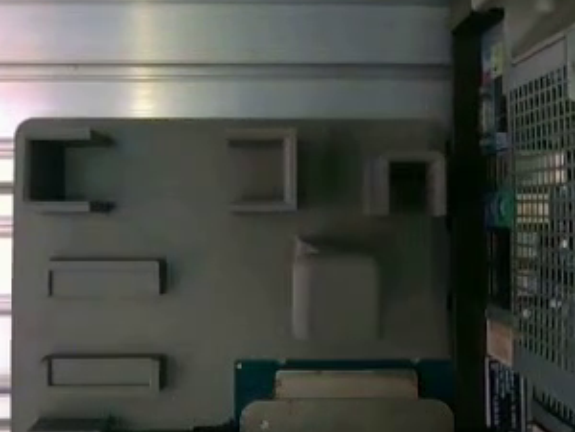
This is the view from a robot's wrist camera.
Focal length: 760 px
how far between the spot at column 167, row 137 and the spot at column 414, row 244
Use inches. 5.4 inches.
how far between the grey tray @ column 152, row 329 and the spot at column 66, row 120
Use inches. 4.4 inches.
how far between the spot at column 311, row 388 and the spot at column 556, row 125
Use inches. 7.0 inches.
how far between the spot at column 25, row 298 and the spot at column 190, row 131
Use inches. 4.5 inches.
